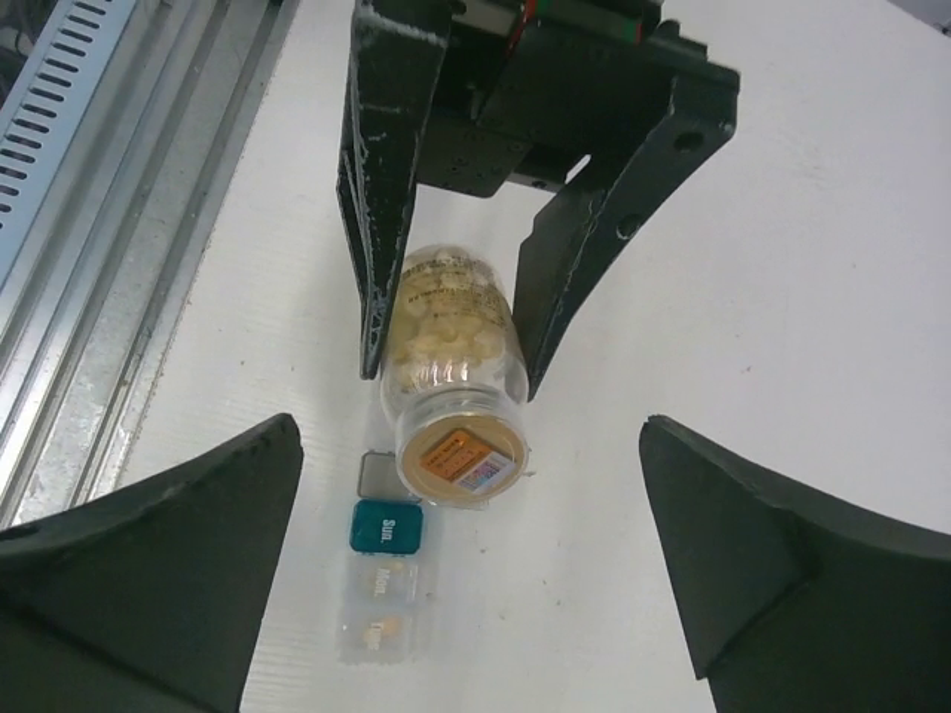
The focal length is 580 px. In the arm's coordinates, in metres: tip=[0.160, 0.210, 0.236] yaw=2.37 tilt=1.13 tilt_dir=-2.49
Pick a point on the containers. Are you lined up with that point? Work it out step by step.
Containers: pixel (384, 562)
Going straight down, the gripper lands at: (457, 434)
Error right in the picture ≈ 0.012 m (measured in the arm's xy plane; from this camera angle, the point appears left of the landing spot)
Error up in the picture ≈ -0.054 m
Picture right, in the arm's axes = (cos(yaw), sin(yaw)) = (cos(2.37), sin(2.37)) = (-0.717, 0.697)
Picture up, in the arm's axes = (-sin(yaw), cos(yaw)) = (-0.697, -0.717)
Move = error right · picture right + error up · picture up = 0.012 · (-0.717, 0.697) + (-0.054) · (-0.697, -0.717) = (0.029, 0.047) m
New position = tip + move = (0.160, 0.210) + (0.029, 0.047) = (0.189, 0.257) m
Distance to move = √(0.029² + 0.047²) = 0.055 m
Lined up (within 0.02 m)? 0.055 ≥ 0.02, so no
